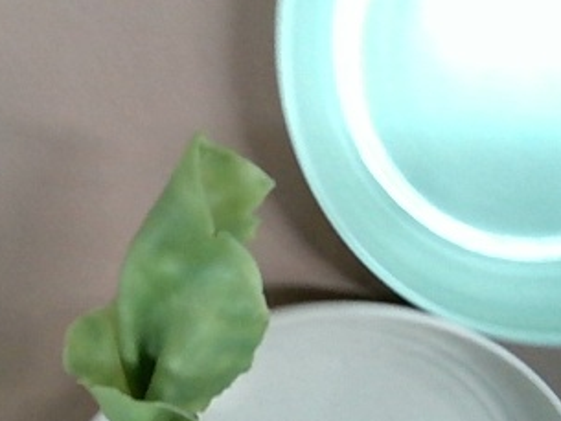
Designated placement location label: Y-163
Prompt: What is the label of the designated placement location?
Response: Y-163

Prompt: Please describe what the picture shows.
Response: The picture shows a green leafy item resembling lettuce near a whitish dish and a mint-coloured plate on a brownish surface.

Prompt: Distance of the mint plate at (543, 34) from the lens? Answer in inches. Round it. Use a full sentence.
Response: The depth of the mint plate at (543, 34) is 9 inches.

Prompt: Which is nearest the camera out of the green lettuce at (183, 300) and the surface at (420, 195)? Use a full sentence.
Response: Comparing the green lettuce at (183, 300) with the surface at (420, 195), the nearer to the camera is the green lettuce at (183, 300).

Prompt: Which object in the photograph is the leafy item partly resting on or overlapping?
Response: The white plate

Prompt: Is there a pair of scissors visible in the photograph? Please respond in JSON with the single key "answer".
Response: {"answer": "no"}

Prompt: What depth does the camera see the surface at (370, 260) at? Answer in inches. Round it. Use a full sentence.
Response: The z-distance from the camera to the surface at (370, 260) is 9 inches.

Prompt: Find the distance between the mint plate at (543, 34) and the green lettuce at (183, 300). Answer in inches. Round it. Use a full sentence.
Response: A string stretched from the mint plate at (543, 34) to the green lettuce at (183, 300) would measure 6 inches.

